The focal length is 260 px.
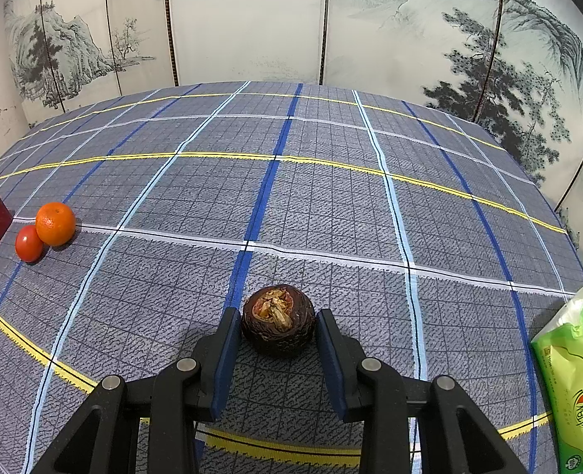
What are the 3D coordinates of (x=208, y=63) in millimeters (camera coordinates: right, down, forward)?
(-262, -577, 672)

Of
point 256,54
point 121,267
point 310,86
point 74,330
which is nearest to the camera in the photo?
point 74,330

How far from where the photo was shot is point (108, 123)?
325 mm

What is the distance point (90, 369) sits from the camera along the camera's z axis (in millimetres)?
93

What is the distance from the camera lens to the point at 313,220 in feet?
0.58

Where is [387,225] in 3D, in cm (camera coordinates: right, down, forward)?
(7.0, -0.9, 17.8)

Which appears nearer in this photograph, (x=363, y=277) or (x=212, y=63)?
(x=363, y=277)

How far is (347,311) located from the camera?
0.430 ft

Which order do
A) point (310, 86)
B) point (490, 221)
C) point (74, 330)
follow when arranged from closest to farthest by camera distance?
point (74, 330), point (490, 221), point (310, 86)

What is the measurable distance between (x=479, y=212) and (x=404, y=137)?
0.472 ft

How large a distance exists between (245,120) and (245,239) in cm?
19.9

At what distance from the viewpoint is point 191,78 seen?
0.71 meters

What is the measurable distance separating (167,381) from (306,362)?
0.226 feet

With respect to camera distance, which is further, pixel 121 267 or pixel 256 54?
pixel 256 54

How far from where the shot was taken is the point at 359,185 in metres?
0.21

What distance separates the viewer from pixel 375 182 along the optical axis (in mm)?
214

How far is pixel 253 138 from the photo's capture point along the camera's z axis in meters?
0.26

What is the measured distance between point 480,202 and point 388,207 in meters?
0.13

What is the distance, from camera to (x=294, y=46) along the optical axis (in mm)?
623

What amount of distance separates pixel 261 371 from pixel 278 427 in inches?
1.11

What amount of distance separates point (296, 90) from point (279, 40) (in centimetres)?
39.6

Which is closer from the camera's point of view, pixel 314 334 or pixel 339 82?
pixel 314 334

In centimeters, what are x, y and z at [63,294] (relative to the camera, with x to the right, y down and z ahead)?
(-15.6, 3.7, 12.0)
